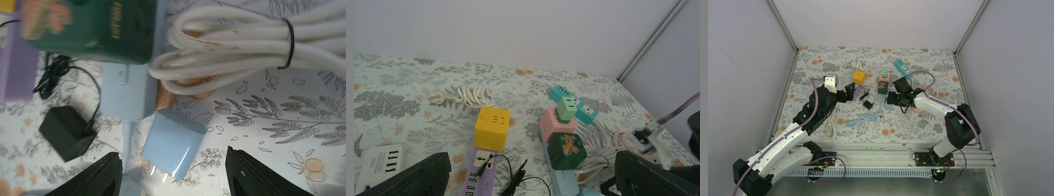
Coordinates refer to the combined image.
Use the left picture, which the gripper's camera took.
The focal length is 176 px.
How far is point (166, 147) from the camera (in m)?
0.136
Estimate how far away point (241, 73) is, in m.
0.120
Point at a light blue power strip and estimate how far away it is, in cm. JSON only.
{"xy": [128, 91], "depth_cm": 14.3}
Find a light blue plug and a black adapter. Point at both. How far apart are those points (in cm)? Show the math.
Light blue plug: at (173, 142), depth ≈ 13.4 cm
Black adapter: at (67, 133), depth ≈ 17.1 cm
Difference in the image plane ≈ 10.4 cm
Depth difference = 17.1 − 13.4 = 3.7 cm
Distance = √(difference in the image plane² + depth difference²) = √(10.4² + 3.7²) = 11.0 cm
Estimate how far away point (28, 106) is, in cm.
22.7
